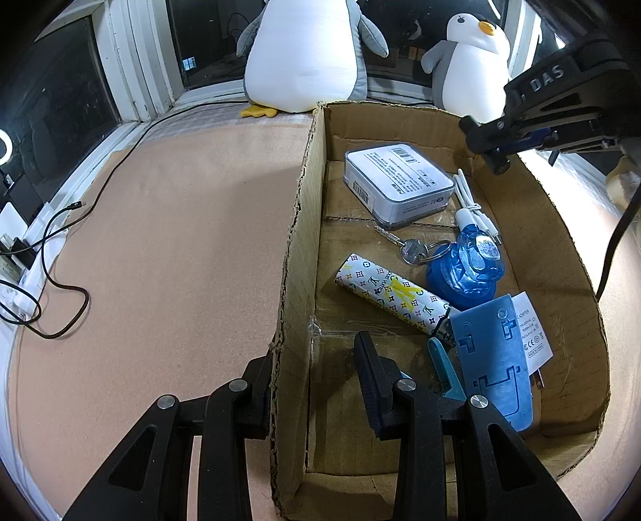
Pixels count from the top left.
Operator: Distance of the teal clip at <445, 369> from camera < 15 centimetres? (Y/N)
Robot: Y
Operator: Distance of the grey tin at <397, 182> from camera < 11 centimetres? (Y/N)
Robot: N
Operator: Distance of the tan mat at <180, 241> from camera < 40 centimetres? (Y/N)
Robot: Y
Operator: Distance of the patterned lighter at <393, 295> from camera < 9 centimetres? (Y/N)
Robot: N
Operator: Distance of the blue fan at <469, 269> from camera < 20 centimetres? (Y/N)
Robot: Y
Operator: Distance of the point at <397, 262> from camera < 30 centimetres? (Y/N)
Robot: Y
